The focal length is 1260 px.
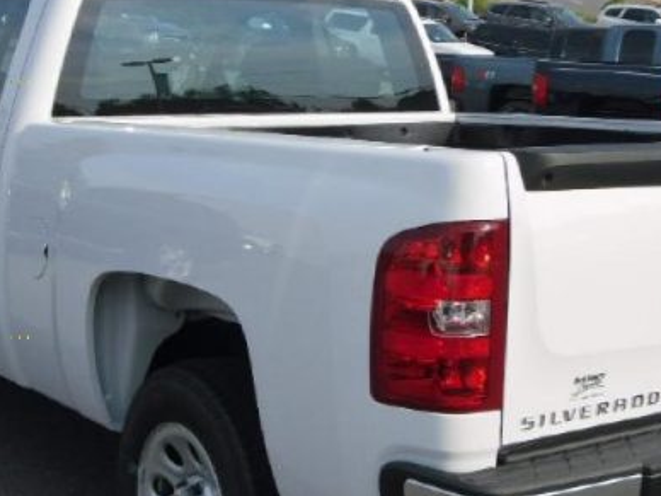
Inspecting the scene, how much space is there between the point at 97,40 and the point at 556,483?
7.84ft

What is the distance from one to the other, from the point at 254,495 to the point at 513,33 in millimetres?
25171

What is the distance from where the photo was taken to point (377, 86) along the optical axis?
16.7 ft

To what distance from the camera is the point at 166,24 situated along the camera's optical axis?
454 centimetres

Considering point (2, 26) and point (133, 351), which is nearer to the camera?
point (133, 351)

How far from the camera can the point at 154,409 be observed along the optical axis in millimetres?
3584

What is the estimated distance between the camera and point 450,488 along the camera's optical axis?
278 cm

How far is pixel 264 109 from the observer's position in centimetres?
476

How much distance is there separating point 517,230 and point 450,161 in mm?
213

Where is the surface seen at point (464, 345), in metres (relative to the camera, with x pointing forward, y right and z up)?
(2.79, 0.30, -0.22)

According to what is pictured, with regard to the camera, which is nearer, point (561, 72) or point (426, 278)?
point (426, 278)

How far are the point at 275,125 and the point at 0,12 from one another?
110 centimetres

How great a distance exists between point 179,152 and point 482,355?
1156mm

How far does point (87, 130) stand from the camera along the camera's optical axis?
3.89 meters

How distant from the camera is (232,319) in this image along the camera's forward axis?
3.43 metres

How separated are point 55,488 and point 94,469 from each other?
0.25 m

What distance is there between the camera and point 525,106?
14009mm

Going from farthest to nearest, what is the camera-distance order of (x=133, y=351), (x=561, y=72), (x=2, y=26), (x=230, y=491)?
(x=561, y=72)
(x=2, y=26)
(x=133, y=351)
(x=230, y=491)

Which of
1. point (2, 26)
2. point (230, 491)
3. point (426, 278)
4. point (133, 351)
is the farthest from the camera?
point (2, 26)

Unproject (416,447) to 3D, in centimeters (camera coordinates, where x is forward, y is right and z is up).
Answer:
(283, 19, -45)

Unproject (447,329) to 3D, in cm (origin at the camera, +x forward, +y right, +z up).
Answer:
(278, 26, -18)

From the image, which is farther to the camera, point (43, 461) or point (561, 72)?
point (561, 72)

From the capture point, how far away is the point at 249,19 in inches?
187
